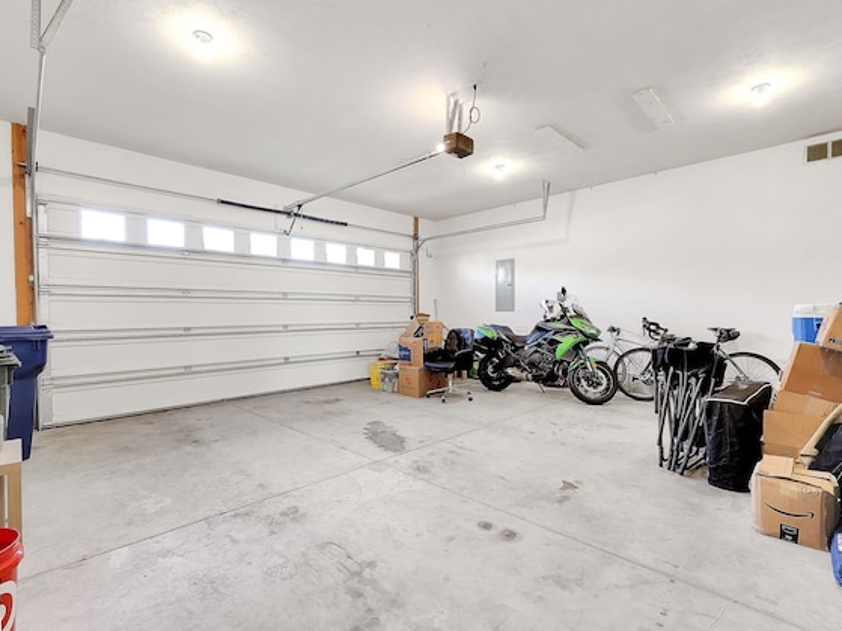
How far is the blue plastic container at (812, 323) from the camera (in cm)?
279.9
